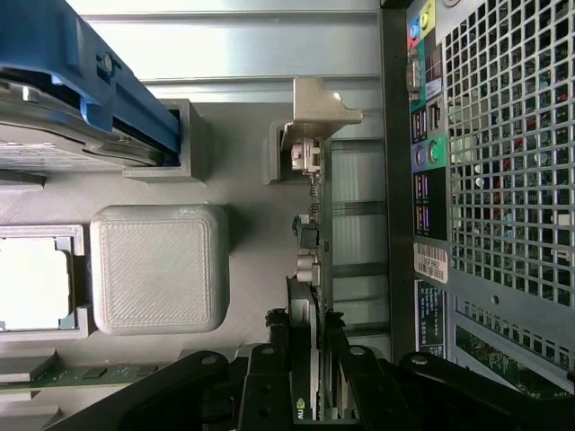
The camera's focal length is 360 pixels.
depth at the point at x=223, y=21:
21.6 cm.
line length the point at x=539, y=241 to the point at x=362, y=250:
11.6 cm.
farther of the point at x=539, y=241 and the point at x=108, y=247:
The point at x=539, y=241.
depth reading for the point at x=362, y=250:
22.7 cm.
